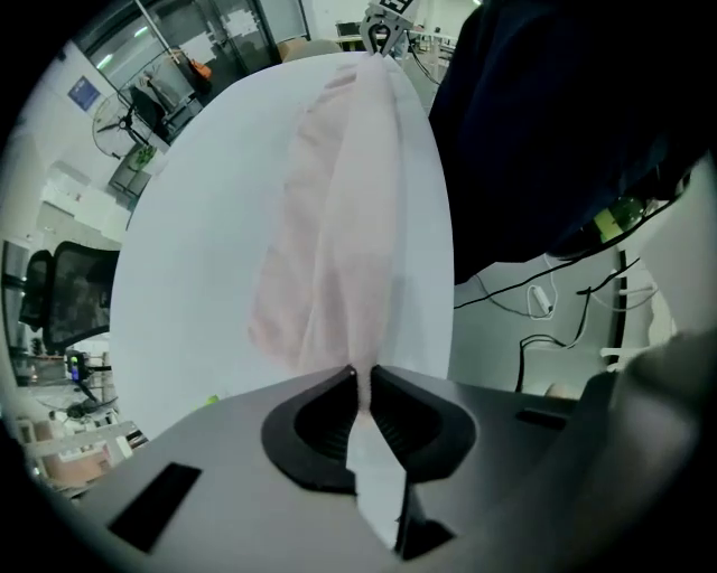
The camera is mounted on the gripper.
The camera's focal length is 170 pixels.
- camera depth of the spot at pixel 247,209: 174 mm
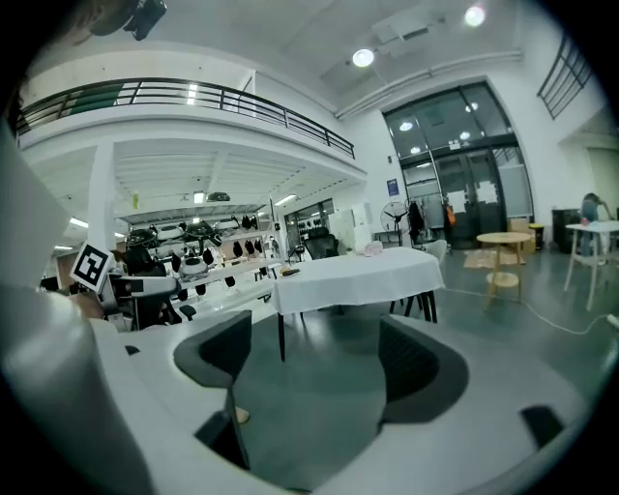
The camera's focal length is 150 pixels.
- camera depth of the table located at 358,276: 842 mm
